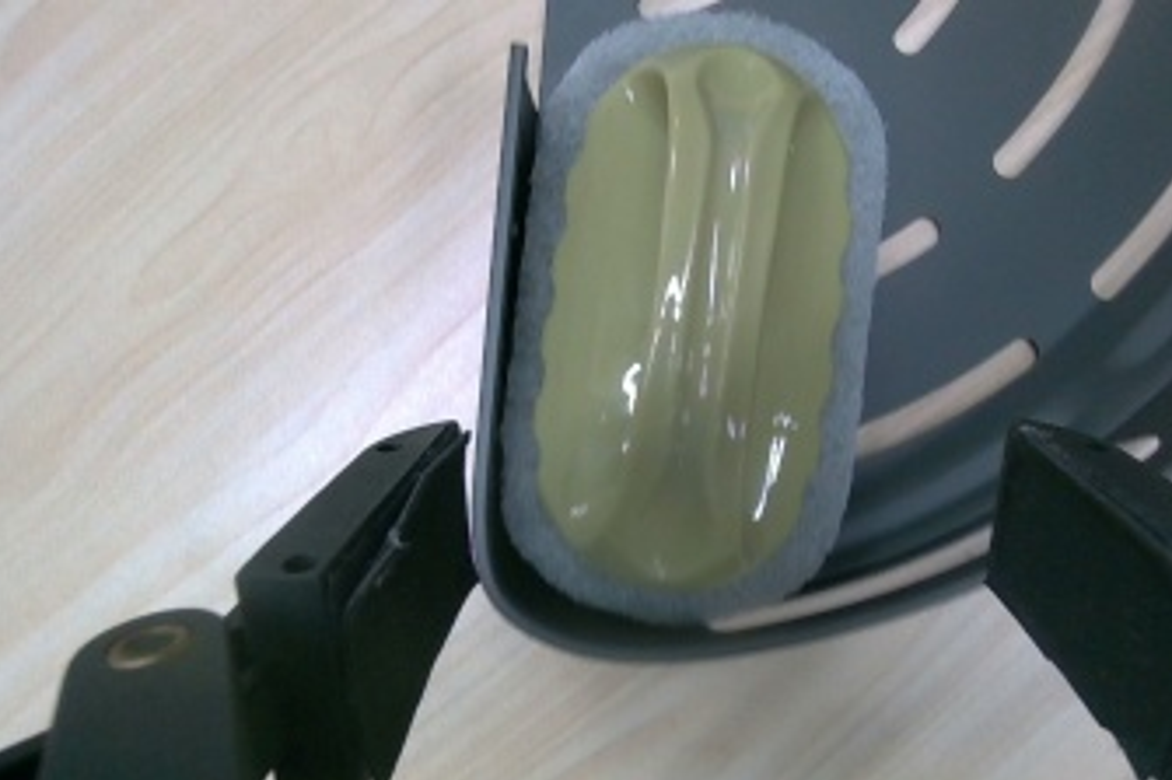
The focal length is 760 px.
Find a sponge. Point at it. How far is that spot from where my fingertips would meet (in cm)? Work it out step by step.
Where the fingertips would meet: pixel (722, 470), depth ~ 11.4 cm
Sponge: pixel (697, 274), depth ~ 14.9 cm
Ahead = object depth - fingertip depth = 14.9 - 11.4 = 3.5 cm
Right of the fingertips ~ -0.2 cm
Down from the fingertips ~ -3.6 cm
Straight-line distance = sqrt(ahead**2 + right**2 + down**2) = sqrt(3.5**2 + (-0.2)**2 + (-3.6)**2) = 5.0 cm
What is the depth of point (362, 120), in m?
0.188
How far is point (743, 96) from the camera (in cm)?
15.0
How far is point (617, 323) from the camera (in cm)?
15.3
